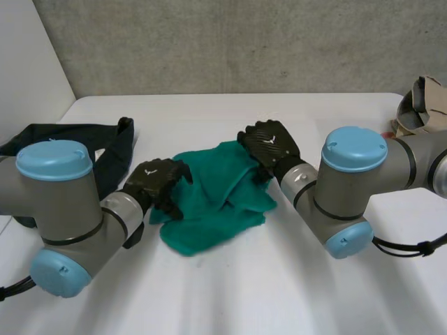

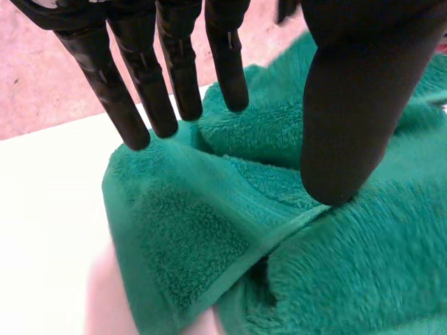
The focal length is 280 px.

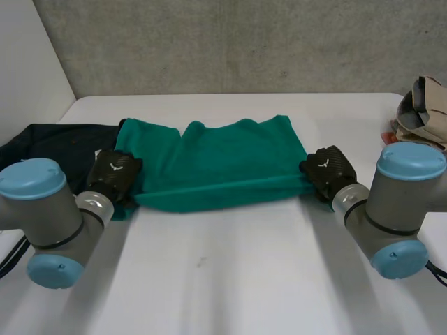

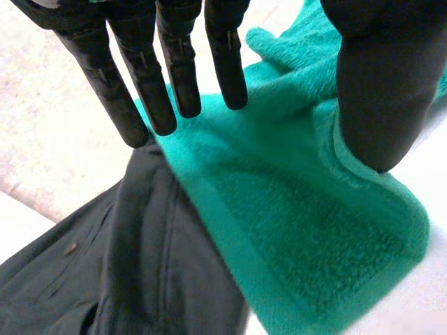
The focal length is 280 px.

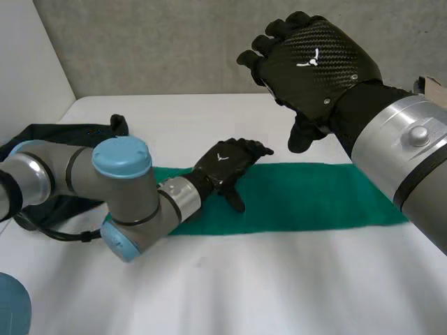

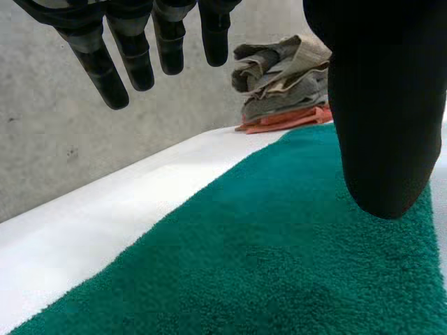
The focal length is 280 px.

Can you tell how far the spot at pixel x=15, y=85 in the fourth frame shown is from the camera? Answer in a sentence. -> The camera sees the spot at pixel x=15, y=85 in the fourth frame shown at a depth of 511 mm.
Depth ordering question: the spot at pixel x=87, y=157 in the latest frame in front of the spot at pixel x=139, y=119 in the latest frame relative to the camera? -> yes
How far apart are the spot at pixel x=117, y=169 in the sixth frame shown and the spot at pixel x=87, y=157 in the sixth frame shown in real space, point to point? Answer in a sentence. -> The actual distance between the spot at pixel x=117, y=169 in the sixth frame shown and the spot at pixel x=87, y=157 in the sixth frame shown is close to 69 mm.
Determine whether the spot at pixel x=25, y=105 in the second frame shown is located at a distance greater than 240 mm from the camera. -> yes
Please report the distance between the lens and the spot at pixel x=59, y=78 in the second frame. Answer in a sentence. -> In camera coordinates, the spot at pixel x=59, y=78 in the second frame has a depth of 553 mm.
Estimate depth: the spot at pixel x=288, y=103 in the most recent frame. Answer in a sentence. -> From the lens, the spot at pixel x=288, y=103 in the most recent frame is about 614 mm away.
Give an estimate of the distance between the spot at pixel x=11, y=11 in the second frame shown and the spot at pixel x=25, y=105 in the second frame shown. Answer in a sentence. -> The distance separating the spot at pixel x=11, y=11 in the second frame shown and the spot at pixel x=25, y=105 in the second frame shown is roughly 163 mm.
